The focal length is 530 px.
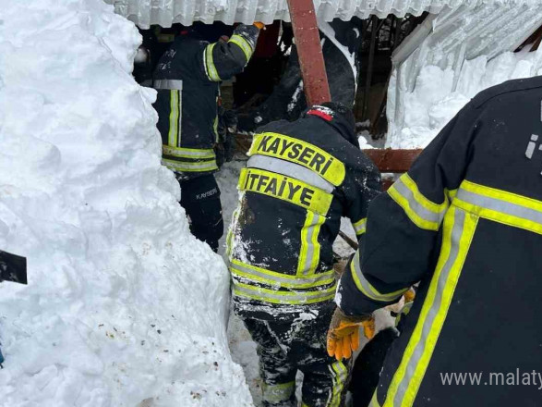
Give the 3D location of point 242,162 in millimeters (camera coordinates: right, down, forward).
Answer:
(-300, -432, 5616)

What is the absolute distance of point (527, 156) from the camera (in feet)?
4.22

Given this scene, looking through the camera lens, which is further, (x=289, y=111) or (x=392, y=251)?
(x=289, y=111)

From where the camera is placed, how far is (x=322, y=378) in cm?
292

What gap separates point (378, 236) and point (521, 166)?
451 mm

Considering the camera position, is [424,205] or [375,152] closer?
[424,205]

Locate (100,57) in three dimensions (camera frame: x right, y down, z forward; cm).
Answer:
(-89, -75, 278)

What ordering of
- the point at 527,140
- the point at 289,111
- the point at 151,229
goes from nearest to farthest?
the point at 527,140, the point at 151,229, the point at 289,111

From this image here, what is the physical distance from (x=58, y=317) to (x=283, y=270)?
1170mm

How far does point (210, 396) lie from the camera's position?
6.87 ft

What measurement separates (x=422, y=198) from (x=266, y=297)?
1447 millimetres

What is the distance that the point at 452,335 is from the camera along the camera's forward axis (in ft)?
4.65

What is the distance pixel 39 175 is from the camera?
2296mm

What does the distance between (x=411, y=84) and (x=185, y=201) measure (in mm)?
2700

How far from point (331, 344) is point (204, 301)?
2.25 feet

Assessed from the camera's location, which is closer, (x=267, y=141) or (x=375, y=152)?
(x=267, y=141)

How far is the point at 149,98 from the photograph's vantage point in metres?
3.15

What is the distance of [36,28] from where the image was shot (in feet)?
9.37

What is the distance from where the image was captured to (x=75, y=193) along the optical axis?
2.37m

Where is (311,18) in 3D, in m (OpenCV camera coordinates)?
(0.28, -1.29, 3.71)

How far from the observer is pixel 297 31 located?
12.2ft

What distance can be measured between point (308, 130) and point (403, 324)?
1.17 meters

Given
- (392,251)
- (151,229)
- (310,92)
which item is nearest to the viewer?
(392,251)
